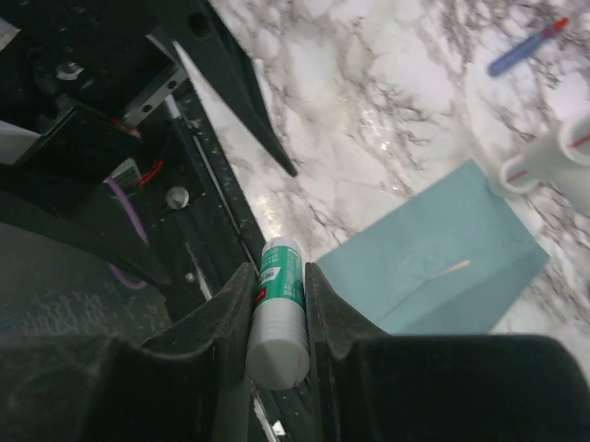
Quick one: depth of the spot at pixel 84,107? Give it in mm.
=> 176 mm
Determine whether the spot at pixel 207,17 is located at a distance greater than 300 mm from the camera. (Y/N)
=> N
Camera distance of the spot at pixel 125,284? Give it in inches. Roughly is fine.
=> 18 in
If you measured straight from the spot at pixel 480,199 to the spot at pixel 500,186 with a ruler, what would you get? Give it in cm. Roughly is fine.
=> 4 cm
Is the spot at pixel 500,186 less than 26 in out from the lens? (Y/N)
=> Y
